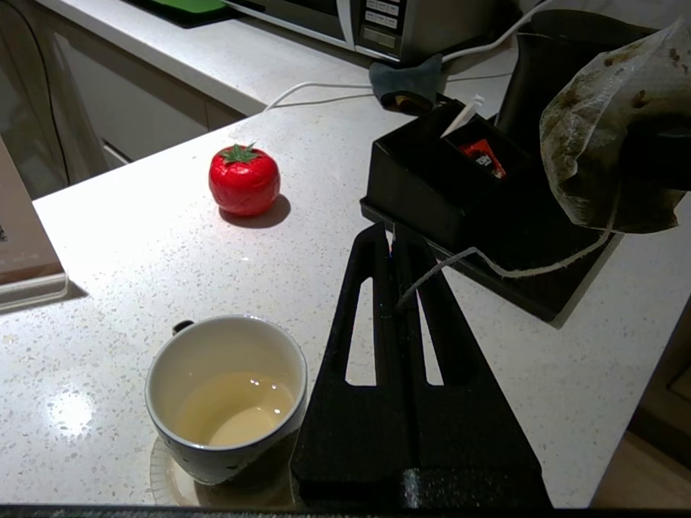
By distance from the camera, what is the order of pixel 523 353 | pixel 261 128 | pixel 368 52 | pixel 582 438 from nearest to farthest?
pixel 582 438
pixel 523 353
pixel 261 128
pixel 368 52

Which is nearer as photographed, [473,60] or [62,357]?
[62,357]

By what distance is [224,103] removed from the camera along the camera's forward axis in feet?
2.625

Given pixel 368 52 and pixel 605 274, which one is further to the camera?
pixel 368 52

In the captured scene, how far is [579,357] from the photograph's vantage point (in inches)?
16.22

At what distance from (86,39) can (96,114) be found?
0.247 m

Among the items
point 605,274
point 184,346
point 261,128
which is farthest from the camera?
point 261,128

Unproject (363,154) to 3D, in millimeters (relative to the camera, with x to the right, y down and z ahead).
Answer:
(25, -140, 631)

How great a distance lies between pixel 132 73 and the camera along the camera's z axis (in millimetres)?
1026

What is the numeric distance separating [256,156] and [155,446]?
29.7cm

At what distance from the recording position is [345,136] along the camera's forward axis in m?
0.664

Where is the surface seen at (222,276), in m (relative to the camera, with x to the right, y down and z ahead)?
(-0.119, 0.018, 0.456)

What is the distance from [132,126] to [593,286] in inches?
43.67

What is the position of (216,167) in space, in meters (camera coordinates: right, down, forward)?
(-0.134, -0.095, 0.488)

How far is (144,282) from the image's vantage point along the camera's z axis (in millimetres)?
443

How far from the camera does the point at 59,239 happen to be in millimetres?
478

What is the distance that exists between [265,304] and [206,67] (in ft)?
1.864

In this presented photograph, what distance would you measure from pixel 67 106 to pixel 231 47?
83.2 centimetres

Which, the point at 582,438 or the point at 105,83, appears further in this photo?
the point at 105,83

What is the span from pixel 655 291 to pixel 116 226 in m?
0.569

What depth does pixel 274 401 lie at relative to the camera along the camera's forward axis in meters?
0.323

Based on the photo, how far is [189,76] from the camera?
2.742 feet

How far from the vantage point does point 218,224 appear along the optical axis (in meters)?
0.510
